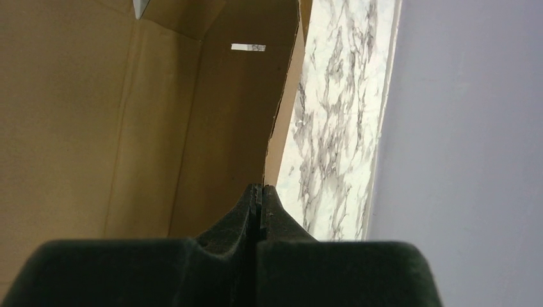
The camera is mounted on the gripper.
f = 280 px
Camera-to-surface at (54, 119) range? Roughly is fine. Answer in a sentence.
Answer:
The surface at (54, 119) is at a depth of 16 centimeters.
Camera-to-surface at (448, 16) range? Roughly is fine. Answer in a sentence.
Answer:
The surface at (448, 16) is at a depth of 44 centimeters.
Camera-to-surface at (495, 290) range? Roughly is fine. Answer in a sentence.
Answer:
The surface at (495, 290) is at a depth of 45 centimeters.
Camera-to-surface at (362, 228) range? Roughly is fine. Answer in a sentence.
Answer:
The surface at (362, 228) is at a depth of 57 centimeters.
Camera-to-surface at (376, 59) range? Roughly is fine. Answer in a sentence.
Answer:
The surface at (376, 59) is at a depth of 45 centimeters.
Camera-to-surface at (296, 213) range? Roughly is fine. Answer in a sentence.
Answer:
The surface at (296, 213) is at a depth of 37 centimeters.
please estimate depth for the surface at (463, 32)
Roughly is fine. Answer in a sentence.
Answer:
The estimated depth of the surface at (463, 32) from the camera is 43 centimeters.
